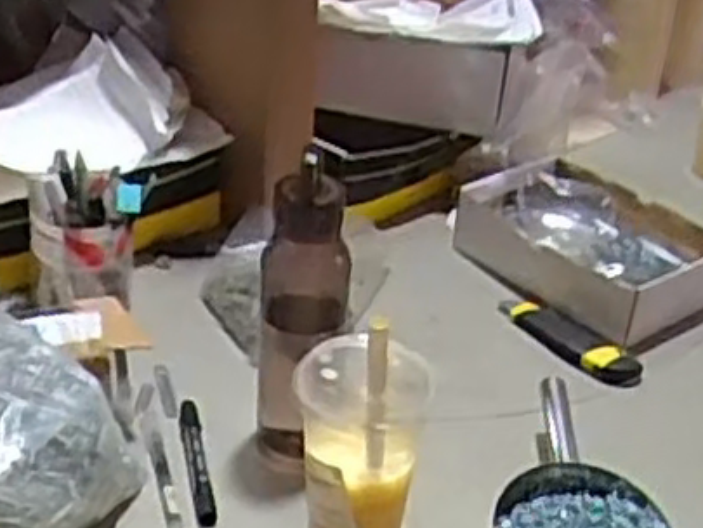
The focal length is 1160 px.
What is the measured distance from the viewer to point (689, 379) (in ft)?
3.537

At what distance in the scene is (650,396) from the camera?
3.431 feet

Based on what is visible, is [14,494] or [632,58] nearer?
[14,494]

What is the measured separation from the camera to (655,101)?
1.553 metres

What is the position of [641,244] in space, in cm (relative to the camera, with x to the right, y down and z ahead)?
(29.3, -2.0, 117.2)

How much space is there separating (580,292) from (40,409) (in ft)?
1.907

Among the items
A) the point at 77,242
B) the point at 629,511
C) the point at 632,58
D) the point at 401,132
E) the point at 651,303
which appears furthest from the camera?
the point at 632,58

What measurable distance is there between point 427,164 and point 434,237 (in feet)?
0.278

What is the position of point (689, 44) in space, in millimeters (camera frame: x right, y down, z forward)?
(456, -296, 1563)

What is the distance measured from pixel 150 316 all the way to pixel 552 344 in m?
0.369

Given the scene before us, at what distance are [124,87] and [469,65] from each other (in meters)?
0.366

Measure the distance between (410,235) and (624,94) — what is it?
0.444m

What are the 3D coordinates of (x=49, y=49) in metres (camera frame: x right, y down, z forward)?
(-0.338, -0.240, 1.309)

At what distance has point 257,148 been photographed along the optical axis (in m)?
1.150

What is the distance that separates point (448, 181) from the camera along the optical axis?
1.267 m

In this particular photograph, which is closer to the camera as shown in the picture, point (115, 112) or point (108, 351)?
point (108, 351)

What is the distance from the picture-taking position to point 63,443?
30.31 inches

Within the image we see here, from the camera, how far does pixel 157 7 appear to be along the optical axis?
129.9 centimetres

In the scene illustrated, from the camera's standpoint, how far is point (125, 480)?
0.851 m

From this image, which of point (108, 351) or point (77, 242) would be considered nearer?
point (108, 351)

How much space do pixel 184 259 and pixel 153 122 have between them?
141mm

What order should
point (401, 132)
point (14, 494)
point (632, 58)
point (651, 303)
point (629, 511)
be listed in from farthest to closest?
1. point (632, 58)
2. point (401, 132)
3. point (651, 303)
4. point (629, 511)
5. point (14, 494)

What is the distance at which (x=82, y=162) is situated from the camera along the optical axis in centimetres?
104.5
